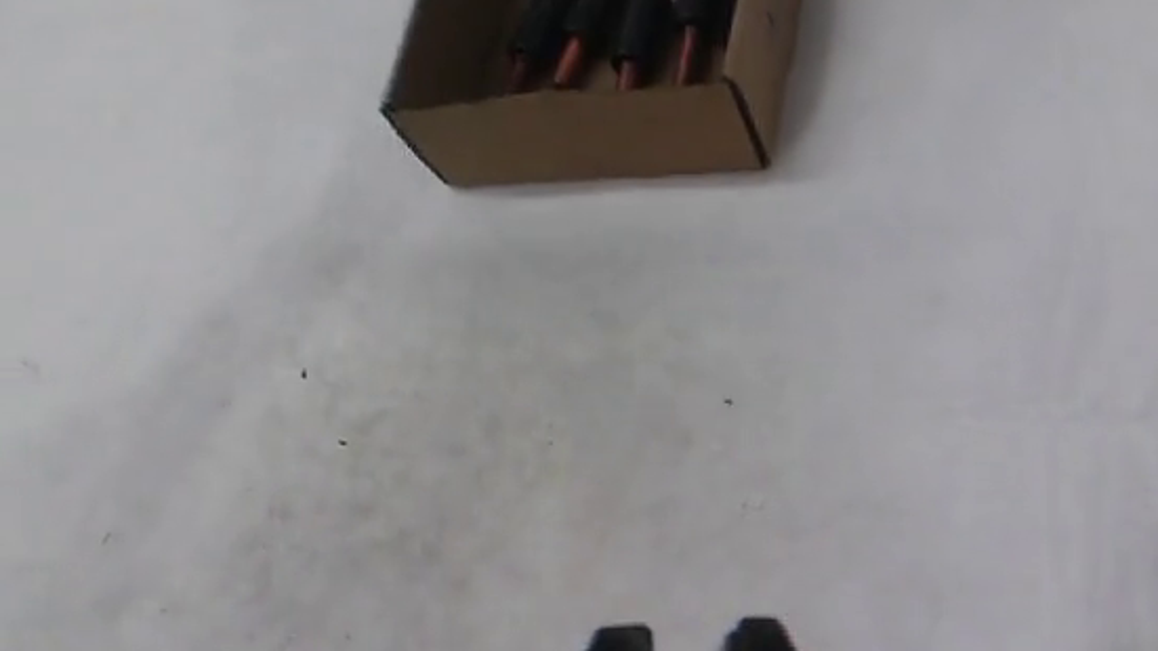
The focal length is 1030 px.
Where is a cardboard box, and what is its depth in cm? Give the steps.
Pixel: (482, 135)
Endpoints: (400, 55), (791, 55)
Span in pixels = 791 − 400 = 391 px
Physical span ≈ 15.4 cm
Depth = focal length × physical span / span in pixels = 1030 × 15.4 / 391 = 40.6 cm
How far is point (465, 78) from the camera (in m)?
0.44
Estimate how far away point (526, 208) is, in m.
0.42
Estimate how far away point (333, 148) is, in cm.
46.9
